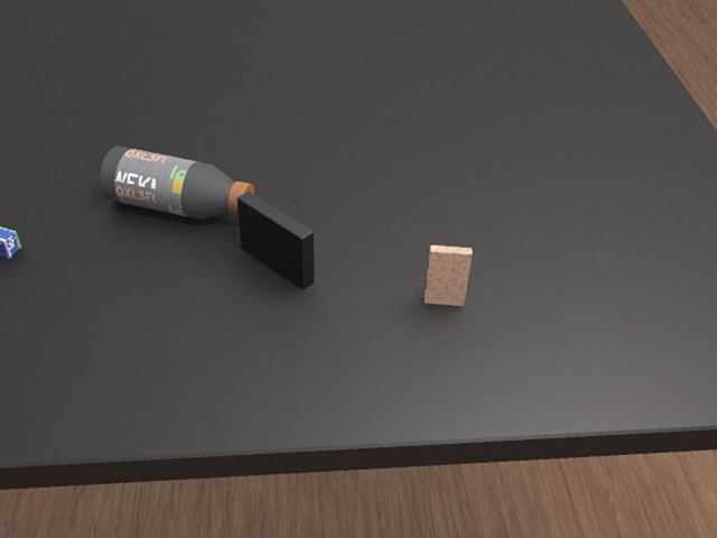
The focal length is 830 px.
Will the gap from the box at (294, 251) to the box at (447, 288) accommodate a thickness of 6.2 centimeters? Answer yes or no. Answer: Yes.
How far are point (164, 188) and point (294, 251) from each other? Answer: 14.4 centimeters.
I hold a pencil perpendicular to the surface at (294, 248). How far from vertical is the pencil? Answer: 90°.
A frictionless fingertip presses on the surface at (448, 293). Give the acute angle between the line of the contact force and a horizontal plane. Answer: 0°.
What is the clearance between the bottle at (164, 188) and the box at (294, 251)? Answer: 1.6 centimeters.
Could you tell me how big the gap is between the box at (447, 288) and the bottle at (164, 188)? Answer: 17.7 centimeters.
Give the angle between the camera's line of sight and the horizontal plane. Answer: 42°.
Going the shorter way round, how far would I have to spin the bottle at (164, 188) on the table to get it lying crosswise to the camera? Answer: 16°.
